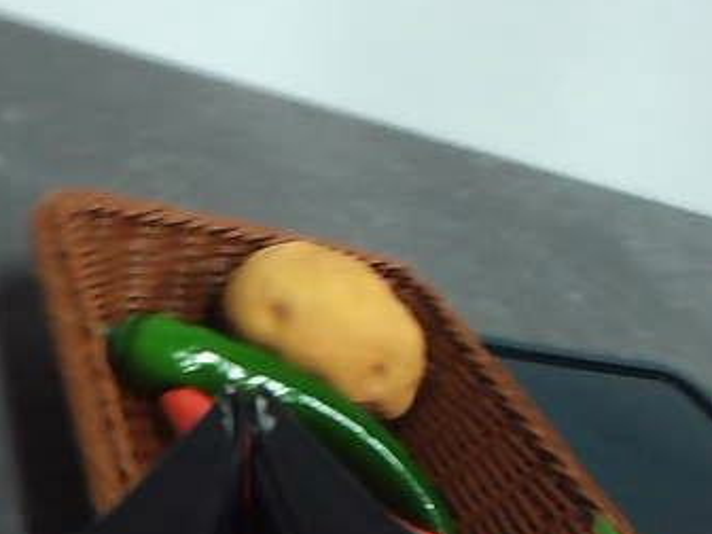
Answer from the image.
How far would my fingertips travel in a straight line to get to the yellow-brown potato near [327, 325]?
0.24 metres
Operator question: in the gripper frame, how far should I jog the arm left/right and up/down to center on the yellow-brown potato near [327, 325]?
right by 0.03 metres / down by 0.09 metres
